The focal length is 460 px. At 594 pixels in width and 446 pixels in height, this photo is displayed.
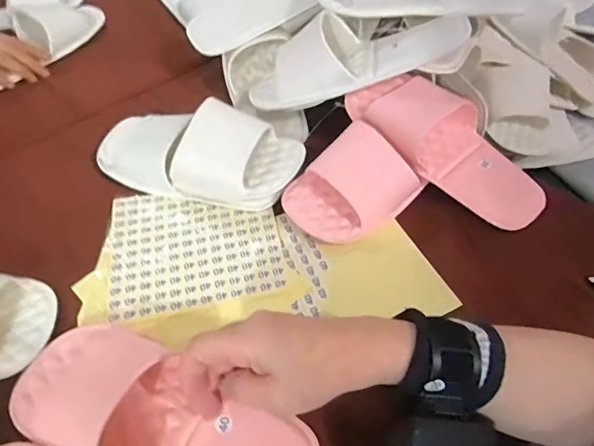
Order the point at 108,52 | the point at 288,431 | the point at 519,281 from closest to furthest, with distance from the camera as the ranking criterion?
the point at 288,431 → the point at 519,281 → the point at 108,52

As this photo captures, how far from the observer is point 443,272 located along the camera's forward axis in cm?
44.4

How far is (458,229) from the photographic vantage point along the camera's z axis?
0.461m

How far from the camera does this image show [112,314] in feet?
1.356

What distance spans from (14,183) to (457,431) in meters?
0.529

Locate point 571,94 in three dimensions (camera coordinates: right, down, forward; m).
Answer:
(0.416, -0.194, 0.693)

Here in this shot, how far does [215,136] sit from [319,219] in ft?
0.465

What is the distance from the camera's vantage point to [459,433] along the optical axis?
0.303m

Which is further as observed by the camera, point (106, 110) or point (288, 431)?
point (106, 110)

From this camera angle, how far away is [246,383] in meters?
0.295

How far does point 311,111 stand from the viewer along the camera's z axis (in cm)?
56.8

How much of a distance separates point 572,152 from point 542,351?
0.398 meters

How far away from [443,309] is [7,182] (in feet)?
1.648

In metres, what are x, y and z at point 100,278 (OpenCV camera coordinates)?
(-0.189, 0.053, 0.440)

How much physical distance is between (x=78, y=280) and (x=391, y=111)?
366mm

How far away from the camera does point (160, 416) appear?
0.342 m

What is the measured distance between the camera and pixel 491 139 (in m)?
0.595

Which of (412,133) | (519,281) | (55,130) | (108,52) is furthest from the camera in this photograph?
(108,52)

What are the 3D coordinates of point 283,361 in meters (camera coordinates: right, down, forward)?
(-0.008, 0.085, 0.282)

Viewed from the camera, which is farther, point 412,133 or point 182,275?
point 412,133

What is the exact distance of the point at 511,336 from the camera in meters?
0.339

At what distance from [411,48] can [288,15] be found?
18.2cm

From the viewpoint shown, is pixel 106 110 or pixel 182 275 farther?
pixel 106 110
